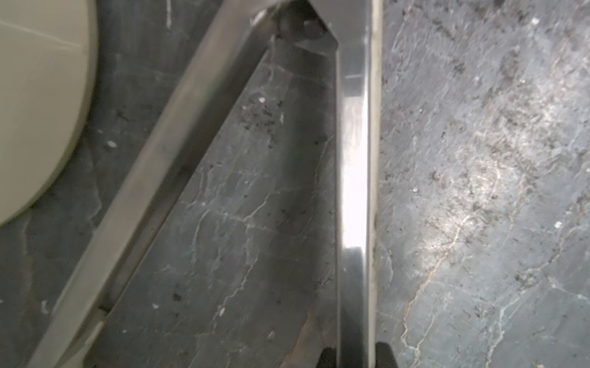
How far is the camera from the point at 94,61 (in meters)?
0.094

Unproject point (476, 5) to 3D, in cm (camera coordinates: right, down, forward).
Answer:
(4.9, -4.5, 7.7)

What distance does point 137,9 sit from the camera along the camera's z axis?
91 mm

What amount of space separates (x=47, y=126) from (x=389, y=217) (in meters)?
0.095

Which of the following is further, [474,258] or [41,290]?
[41,290]

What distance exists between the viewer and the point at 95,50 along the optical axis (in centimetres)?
9.4

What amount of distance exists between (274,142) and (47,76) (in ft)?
0.190

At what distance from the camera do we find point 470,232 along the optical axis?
0.293 ft

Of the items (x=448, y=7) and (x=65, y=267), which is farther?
(x=65, y=267)

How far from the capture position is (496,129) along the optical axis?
0.270ft

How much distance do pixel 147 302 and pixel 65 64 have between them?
0.066 m

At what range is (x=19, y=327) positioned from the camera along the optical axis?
0.116m

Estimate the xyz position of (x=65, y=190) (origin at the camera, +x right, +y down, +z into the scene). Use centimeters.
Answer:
(-6.3, 0.2, 10.4)

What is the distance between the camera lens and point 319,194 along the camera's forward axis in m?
0.094

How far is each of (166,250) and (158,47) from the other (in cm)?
5.4

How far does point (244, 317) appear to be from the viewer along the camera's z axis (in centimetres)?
10.5

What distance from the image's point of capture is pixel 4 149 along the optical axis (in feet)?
0.331

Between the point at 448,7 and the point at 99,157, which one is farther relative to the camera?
the point at 99,157

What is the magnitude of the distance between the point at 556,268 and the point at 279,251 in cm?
9.0

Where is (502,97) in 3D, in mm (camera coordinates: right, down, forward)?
(59, -23, 80)

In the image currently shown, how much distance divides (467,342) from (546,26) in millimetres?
94
